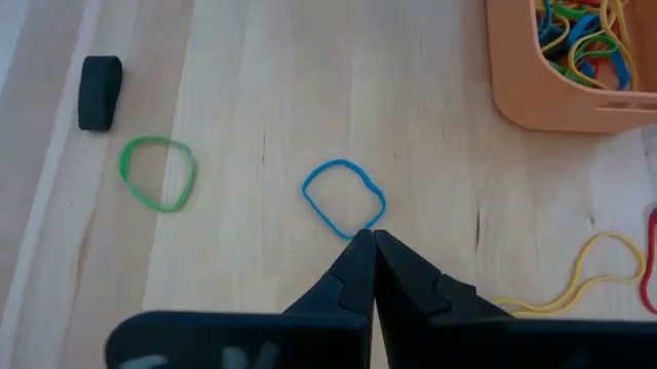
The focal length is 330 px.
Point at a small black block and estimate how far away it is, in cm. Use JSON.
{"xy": [101, 78], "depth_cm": 24.8}
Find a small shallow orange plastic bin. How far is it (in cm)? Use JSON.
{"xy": [544, 101], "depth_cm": 21.4}
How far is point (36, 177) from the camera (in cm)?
24.6
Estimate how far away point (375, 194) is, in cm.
24.8
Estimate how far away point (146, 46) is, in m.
0.275
